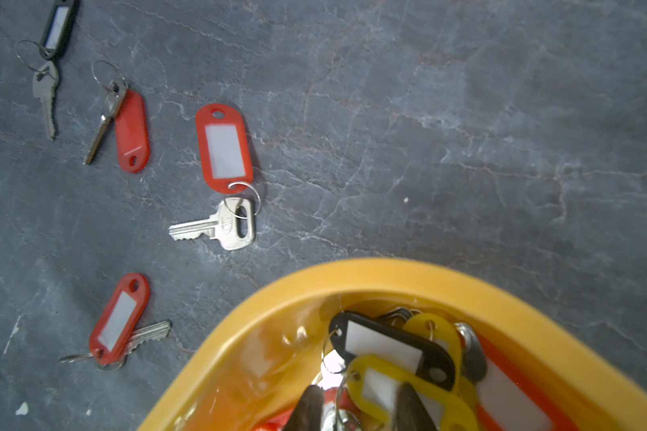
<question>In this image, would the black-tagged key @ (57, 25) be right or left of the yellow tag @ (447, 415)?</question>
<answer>Left.</answer>
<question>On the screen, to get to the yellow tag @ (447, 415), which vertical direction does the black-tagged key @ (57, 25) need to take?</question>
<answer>Down.</answer>
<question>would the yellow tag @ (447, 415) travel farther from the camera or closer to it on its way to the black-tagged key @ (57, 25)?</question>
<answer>Farther.</answer>
